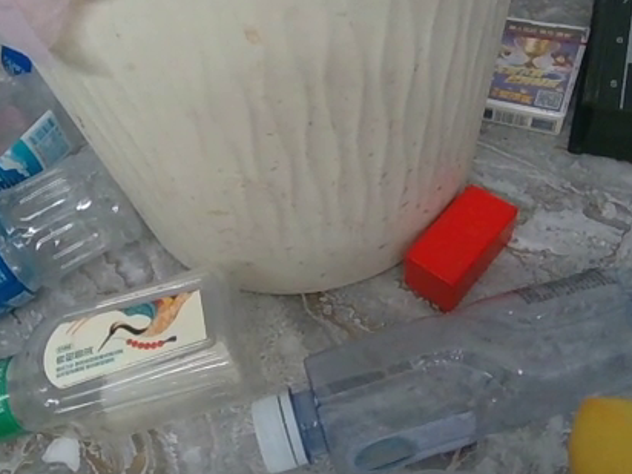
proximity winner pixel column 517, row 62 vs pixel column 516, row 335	pixel column 516, row 335
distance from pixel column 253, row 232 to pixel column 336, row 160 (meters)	0.062
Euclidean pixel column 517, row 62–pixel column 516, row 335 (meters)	0.217
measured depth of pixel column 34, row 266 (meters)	0.322
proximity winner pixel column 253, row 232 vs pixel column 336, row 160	pixel column 336, row 160
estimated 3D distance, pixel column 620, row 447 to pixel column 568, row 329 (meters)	0.182
